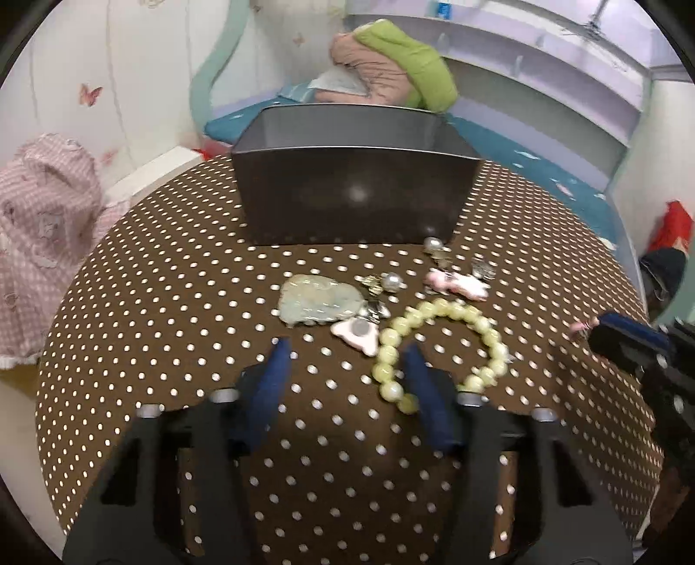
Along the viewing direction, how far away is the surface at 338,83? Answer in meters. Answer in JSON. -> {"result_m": 1.099}
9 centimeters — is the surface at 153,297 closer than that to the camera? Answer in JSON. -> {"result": false}
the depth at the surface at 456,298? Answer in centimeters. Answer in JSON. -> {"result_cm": 15.3}
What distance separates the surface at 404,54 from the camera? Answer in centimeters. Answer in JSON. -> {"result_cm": 90.2}
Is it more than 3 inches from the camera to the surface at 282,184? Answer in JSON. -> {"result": true}
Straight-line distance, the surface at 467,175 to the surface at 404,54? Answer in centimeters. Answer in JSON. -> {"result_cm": 127.8}
